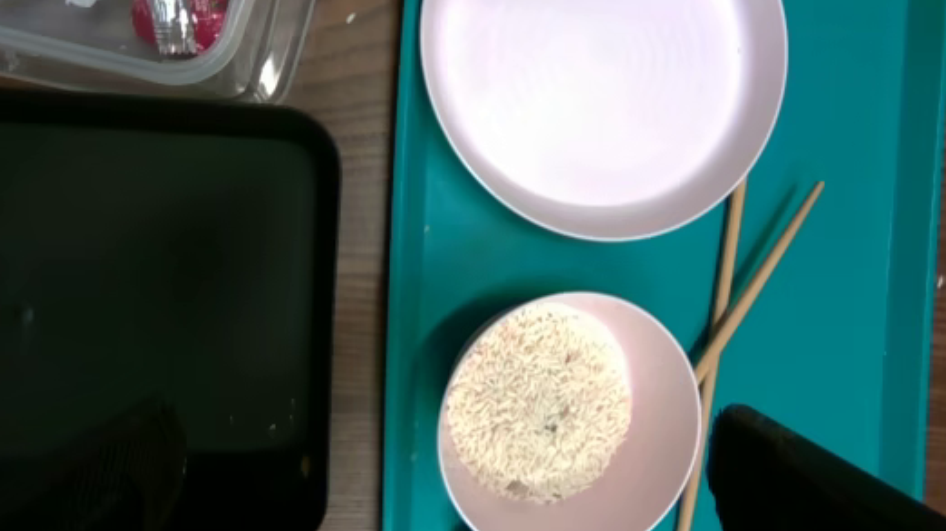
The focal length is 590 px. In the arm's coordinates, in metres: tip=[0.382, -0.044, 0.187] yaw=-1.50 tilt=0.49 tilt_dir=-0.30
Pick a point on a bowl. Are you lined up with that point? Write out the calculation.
Bowl: pixel (618, 508)
Going straight down, the gripper lands at: (370, 286)
Gap right in the picture ≈ 0.112 m
Gap up in the picture ≈ -0.100 m
Picture right, in the arm's axes = (cos(yaw), sin(yaw)) = (cos(-1.50), sin(-1.50)) = (0.071, -0.997)
Picture up, in the arm's axes = (-sin(yaw), cos(yaw)) = (0.997, 0.071)
Move = gap right × picture right + gap up × picture up = 0.112 × (0.071, -0.997) + (-0.100) × (0.997, 0.071) = (-0.092, -0.119) m
Goal = tip + move = (0.382, -0.044) + (-0.092, -0.119) = (0.290, -0.163) m
Length of the move = √((-0.092)² + (-0.119)²) = 0.150 m
Lined up (within 0.02 m)? 0.150 ≥ 0.02, so no
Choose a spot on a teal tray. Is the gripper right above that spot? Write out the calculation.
Teal tray: pixel (829, 354)
Going straight down, the gripper lands at: (370, 286)
Gap right in the picture ≈ 0.257 m
Gap up in the picture ≈ -0.041 m
Picture right, in the arm's axes = (cos(yaw), sin(yaw)) = (cos(-1.50), sin(-1.50)) = (0.071, -0.997)
Picture up, in the arm's axes = (-sin(yaw), cos(yaw)) = (0.997, 0.071)
Move = gap right × picture right + gap up × picture up = 0.257 × (0.071, -0.997) + (-0.041) × (0.997, 0.071) = (-0.023, -0.259) m
Goal = tip + move = (0.382, -0.044) + (-0.023, -0.259) = (0.359, -0.303) m
Length of the move = √((-0.023)² + (-0.259)²) = 0.260 m
Lined up (within 0.02 m)? 0.260 ≥ 0.02, so no
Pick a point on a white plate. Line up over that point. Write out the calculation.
White plate: pixel (602, 28)
Going straight down, the gripper lands at: (370, 286)
Gap right in the picture ≈ 0.112 m
Gap up in the picture ≈ 0.129 m
Picture right, in the arm's axes = (cos(yaw), sin(yaw)) = (cos(-1.50), sin(-1.50)) = (0.071, -0.997)
Picture up, in the arm's axes = (-sin(yaw), cos(yaw)) = (0.997, 0.071)
Move = gap right × picture right + gap up × picture up = 0.112 × (0.071, -0.997) + 0.129 × (0.997, 0.071) = (0.137, -0.103) m
Goal = tip + move = (0.382, -0.044) + (0.137, -0.103) = (0.519, -0.147) m
Length of the move = √(0.137² + (-0.103)²) = 0.171 m
Lined up to begin with (within 0.02 m)? 0.171 ≥ 0.02, so no
